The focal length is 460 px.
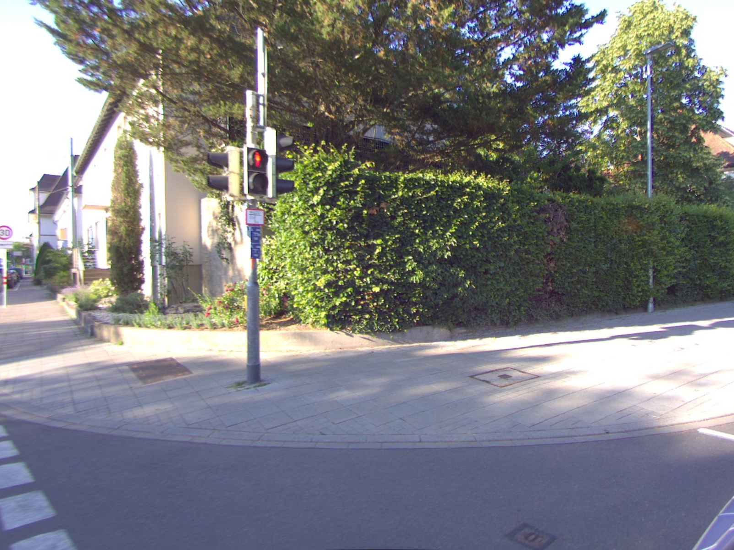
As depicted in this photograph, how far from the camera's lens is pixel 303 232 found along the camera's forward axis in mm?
7365

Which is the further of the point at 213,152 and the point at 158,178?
the point at 158,178

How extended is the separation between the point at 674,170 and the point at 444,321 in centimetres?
1593

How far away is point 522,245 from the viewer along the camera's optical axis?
29.4 ft

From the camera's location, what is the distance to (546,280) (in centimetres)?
987

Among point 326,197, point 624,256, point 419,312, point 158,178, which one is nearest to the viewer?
point 326,197

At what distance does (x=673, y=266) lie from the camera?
497 inches

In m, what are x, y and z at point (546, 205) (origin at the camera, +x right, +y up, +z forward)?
(3.76, 1.40, 9.40)

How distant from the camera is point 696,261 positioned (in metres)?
13.5

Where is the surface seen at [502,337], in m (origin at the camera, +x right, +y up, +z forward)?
(2.48, -1.09, 8.23)

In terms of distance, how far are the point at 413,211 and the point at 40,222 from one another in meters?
67.3

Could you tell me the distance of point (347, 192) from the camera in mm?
7326

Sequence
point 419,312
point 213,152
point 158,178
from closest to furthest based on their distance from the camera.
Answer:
1. point 213,152
2. point 419,312
3. point 158,178

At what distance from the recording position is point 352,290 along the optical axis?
25.0ft

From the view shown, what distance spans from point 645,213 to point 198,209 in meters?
12.2

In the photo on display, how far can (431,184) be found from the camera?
7707 mm

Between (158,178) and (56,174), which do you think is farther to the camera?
(56,174)

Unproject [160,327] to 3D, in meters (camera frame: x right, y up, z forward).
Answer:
(-3.63, -0.89, 8.16)

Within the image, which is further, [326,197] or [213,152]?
[326,197]

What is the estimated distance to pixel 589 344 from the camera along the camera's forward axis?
25.2 feet

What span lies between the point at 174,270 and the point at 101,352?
14.5 feet

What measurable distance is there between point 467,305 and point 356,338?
2.26 meters

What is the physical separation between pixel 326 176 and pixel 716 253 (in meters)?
13.5
